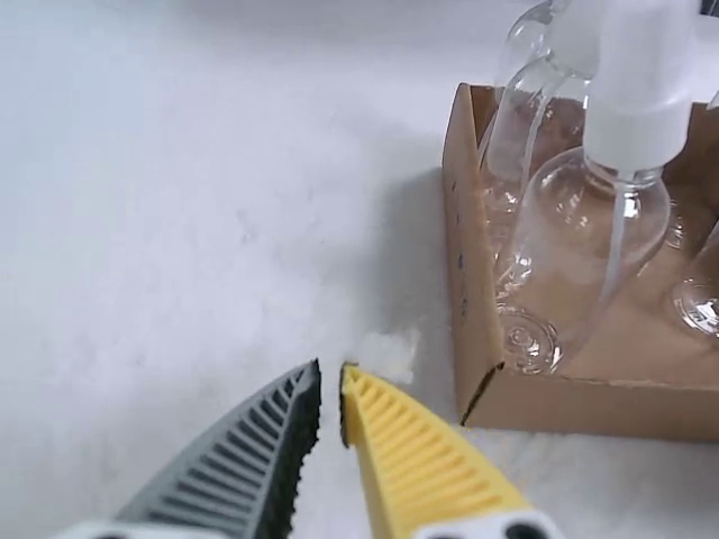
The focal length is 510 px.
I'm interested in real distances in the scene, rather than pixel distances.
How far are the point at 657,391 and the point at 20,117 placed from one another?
0.305m

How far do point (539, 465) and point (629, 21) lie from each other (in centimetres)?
14.0

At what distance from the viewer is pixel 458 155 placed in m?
0.225

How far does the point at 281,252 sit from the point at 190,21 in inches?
7.68

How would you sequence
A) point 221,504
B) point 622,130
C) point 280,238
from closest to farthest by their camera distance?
point 221,504
point 622,130
point 280,238

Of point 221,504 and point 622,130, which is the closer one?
point 221,504

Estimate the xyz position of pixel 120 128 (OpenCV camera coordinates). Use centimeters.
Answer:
(-11.6, -6.9, 26.0)

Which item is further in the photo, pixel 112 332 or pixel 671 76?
pixel 112 332

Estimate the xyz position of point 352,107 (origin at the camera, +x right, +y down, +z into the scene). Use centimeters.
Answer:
(0.1, -8.7, 28.3)

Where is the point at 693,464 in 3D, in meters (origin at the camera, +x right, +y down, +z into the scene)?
(0.123, 0.071, 0.181)

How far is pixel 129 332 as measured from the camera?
0.198 m

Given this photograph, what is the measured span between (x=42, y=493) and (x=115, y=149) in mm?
156

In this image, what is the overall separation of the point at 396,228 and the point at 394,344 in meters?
0.058

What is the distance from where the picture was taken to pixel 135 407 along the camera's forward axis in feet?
0.599

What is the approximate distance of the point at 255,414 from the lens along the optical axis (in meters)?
0.106

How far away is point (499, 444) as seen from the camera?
0.595 feet

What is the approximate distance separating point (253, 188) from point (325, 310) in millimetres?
74

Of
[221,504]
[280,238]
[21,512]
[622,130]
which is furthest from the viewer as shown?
[280,238]

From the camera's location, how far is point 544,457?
17.9 cm

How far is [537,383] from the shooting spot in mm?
154

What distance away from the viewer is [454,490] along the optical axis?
0.294ft

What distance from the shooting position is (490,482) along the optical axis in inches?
3.58

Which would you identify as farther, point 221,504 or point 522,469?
point 522,469
